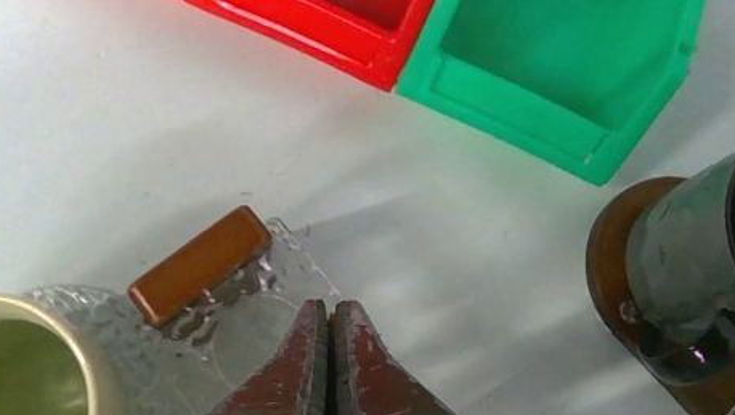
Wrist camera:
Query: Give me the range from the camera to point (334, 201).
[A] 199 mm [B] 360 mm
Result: B
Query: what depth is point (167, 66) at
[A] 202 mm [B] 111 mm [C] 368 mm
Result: C
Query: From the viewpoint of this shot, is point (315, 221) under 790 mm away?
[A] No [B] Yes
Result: B
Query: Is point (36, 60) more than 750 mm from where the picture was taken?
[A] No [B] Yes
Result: A
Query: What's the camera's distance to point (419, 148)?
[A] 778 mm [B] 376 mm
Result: B
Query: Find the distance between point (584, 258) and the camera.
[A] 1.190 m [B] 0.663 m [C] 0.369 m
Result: C
